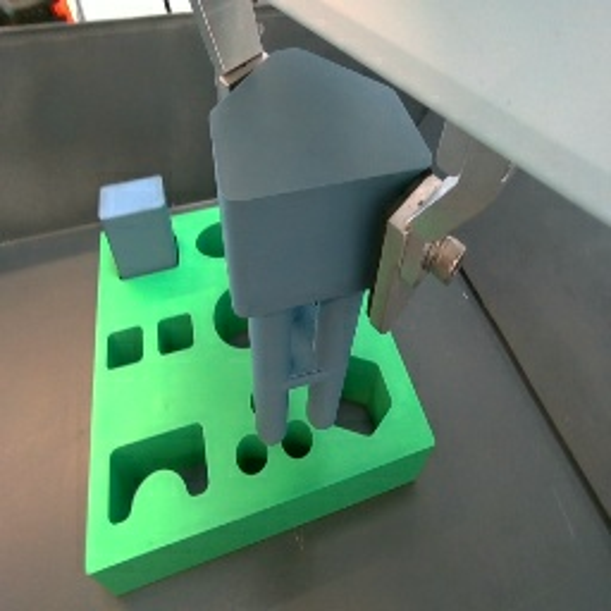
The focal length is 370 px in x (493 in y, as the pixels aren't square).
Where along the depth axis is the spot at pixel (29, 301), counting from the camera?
approx. 14.5 inches
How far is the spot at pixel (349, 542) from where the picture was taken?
approx. 10.7 inches
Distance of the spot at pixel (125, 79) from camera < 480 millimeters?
yep
